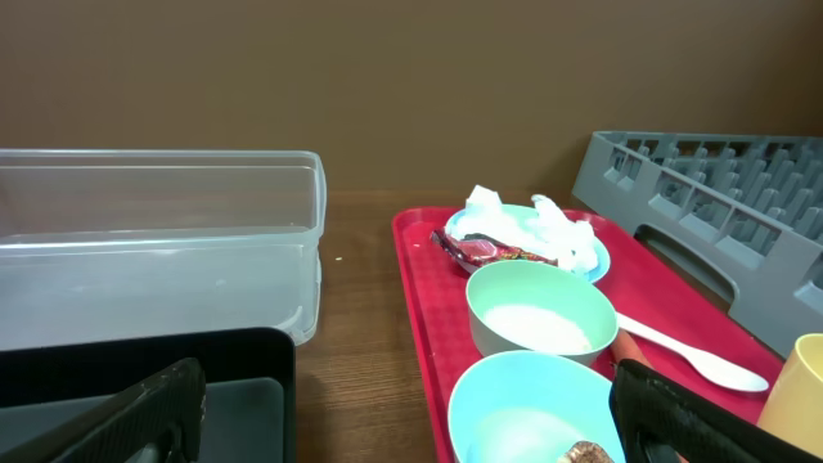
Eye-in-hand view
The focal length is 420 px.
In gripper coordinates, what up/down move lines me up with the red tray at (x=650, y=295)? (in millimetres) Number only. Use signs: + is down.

180

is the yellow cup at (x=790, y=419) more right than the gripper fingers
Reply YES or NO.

YES

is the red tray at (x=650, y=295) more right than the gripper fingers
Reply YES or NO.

YES

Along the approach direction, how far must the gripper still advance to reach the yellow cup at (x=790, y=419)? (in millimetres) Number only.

105

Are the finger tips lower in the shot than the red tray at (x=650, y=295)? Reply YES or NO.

YES

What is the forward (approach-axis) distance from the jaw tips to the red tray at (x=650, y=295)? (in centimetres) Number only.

29.4

